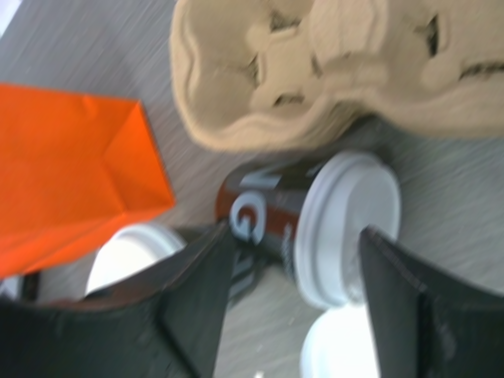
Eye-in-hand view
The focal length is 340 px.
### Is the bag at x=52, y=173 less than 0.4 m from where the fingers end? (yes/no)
yes

